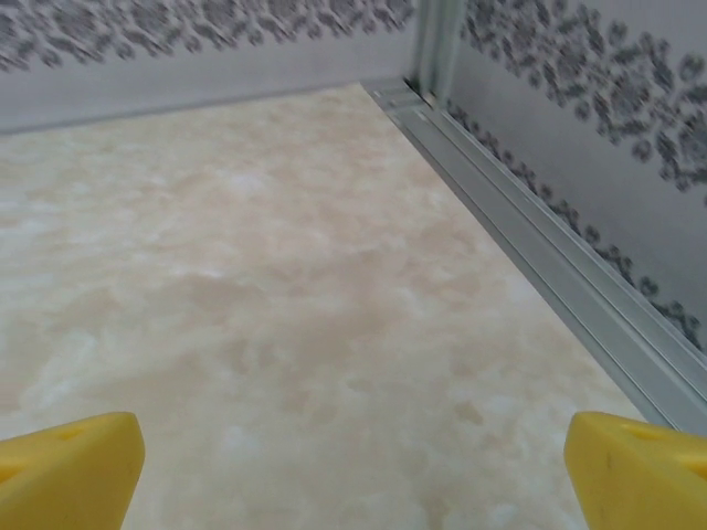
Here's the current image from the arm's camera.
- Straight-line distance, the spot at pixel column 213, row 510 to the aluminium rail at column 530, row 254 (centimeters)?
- My estimate is 23.9 cm.
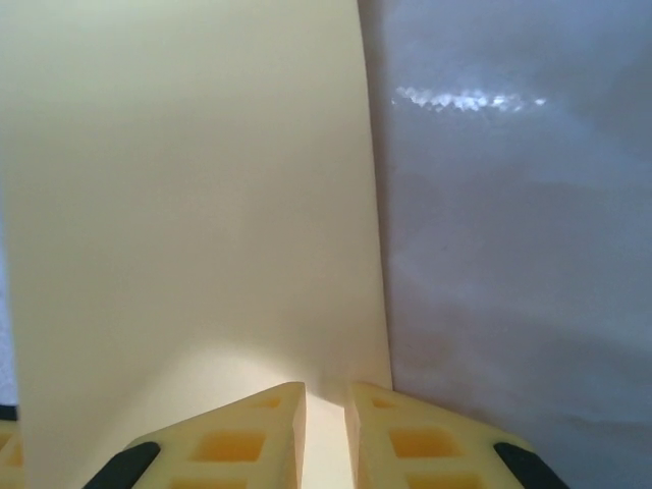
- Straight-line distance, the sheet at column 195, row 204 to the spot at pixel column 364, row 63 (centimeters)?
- My estimate is 4.5 cm.
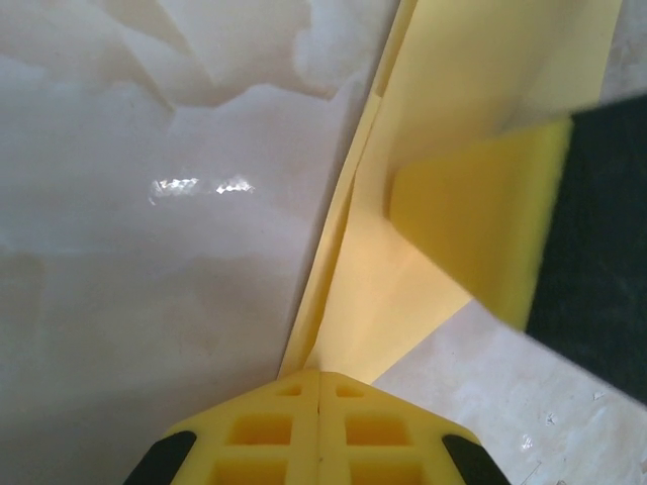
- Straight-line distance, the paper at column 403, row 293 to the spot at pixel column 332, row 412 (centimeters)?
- My estimate is 4.6 cm.
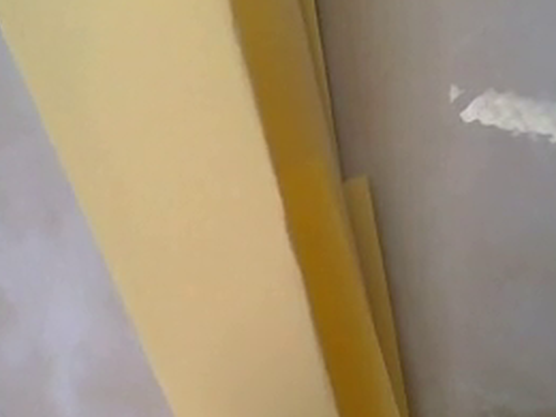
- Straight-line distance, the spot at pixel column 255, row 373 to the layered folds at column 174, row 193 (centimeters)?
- My estimate is 2.1 cm.
